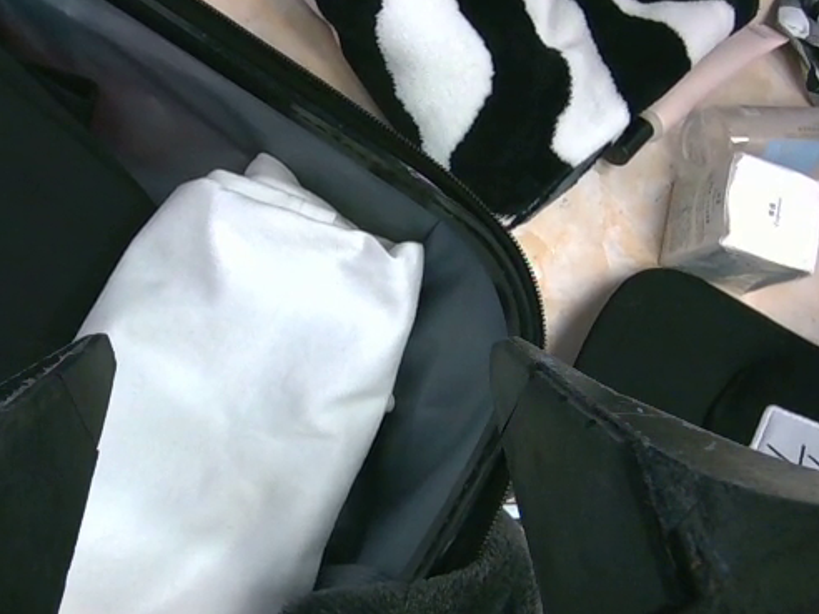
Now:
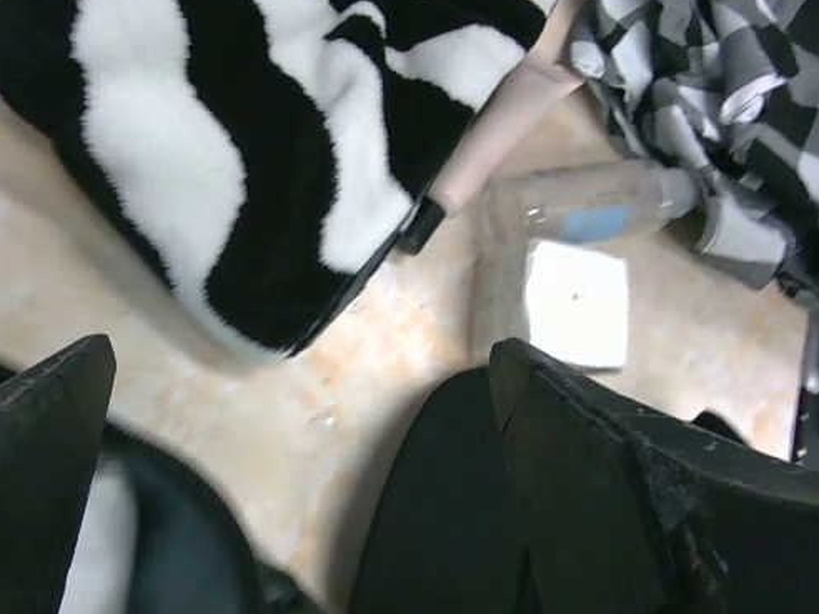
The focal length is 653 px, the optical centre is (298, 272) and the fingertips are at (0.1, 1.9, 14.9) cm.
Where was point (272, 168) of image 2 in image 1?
[515, 71]
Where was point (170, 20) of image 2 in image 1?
out of view
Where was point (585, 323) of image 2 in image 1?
[779, 229]
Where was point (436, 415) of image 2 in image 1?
[634, 292]
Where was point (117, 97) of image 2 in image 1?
[404, 1]
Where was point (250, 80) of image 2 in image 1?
[505, 3]
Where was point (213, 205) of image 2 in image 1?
[466, 93]
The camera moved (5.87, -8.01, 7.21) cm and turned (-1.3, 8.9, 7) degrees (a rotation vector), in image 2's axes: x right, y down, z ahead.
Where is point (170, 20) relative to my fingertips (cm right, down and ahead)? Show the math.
Same point in image 1: out of view, so can't triangulate
Estimated depth ≈ 26.9 cm
Right of the camera = (x - centre x) × depth / focal length = (170 - 298) × 26.9 / 653 = -5.3 cm
Down from the camera = (y - centre y) × depth / focal length = (20 - 272) × 26.9 / 653 = -10.4 cm
Offset = (right, down, depth) - fingertips = (-5.3, -10.4, 26.9) - (0.1, 1.9, 14.9) = (-5.4, -12.3, 12.0) cm
Between the fingers? no
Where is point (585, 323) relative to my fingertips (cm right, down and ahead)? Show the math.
Same point in image 1: (779, 229)
Lens distortion: small
Without the rotation = (779, 229) rotated by (1.3, -8.9, -7) degrees = (630, 171)
Parallax in y = 171 - 323 = -152 px
Pixels from centre = 171 - 272 = -101 px
Depth = (focal length × move down - pixels from centre × move ahead) / parallax = (653 × (-8.01) - (-101) × 7.21) / (-152) = (-5230.53 - (-728.21)) / (-152) = -4502.32 / (-152) = 29.6 cm
Right of the camera = (x - centre x) × depth / focal length = (585 - 298) × 29.6 / 653 = 13.0 cm
Down from the camera = (y - centre y) × depth / focal length = (323 - 272) × 29.6 / 653 = 2.3 cm
Offset = (right, down, depth) - fingertips = (13.0, 2.3, 29.6) - (0.1, 1.9, 14.9) = (12.9, 0.4, 14.7) cm
Between the fingers? no
